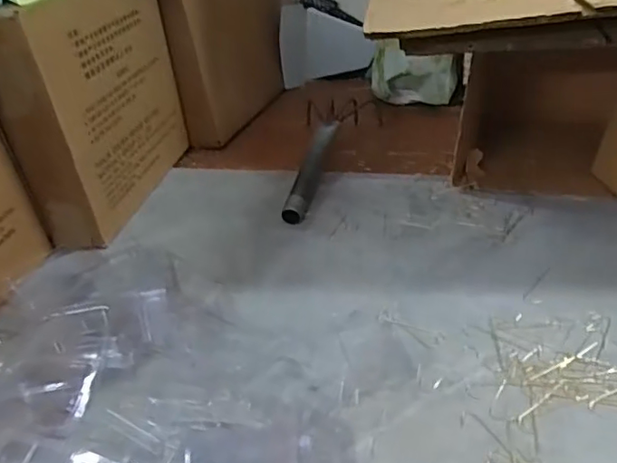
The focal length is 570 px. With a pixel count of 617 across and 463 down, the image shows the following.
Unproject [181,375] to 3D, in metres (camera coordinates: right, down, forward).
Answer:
(-0.108, 0.122, 0.484)

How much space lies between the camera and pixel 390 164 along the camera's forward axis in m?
0.824

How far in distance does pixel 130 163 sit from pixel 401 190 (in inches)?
13.69

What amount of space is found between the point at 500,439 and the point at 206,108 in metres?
0.637

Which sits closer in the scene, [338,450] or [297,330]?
[338,450]

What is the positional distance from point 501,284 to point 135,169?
471mm

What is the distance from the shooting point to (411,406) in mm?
439

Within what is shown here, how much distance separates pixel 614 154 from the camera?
637 millimetres

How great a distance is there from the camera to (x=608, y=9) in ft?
1.455

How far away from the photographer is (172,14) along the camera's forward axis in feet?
2.583

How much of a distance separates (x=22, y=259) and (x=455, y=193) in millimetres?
503

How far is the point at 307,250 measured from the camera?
622 millimetres

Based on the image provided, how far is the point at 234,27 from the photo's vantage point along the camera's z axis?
2.944 ft

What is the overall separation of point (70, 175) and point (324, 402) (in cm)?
37.9

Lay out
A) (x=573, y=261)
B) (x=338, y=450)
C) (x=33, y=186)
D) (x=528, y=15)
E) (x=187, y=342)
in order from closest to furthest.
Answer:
(x=338, y=450), (x=528, y=15), (x=187, y=342), (x=573, y=261), (x=33, y=186)

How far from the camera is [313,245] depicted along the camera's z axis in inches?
24.82

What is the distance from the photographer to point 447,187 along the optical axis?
69.4cm

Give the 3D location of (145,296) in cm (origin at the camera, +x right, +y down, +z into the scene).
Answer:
(-14.6, 5.8, 50.5)

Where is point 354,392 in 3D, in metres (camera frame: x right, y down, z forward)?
(0.036, 0.128, 0.454)

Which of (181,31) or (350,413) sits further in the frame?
(181,31)

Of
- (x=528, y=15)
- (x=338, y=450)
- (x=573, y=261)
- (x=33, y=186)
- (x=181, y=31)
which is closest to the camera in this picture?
(x=338, y=450)

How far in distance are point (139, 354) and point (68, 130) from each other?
0.862 feet

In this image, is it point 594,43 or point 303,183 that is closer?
point 594,43
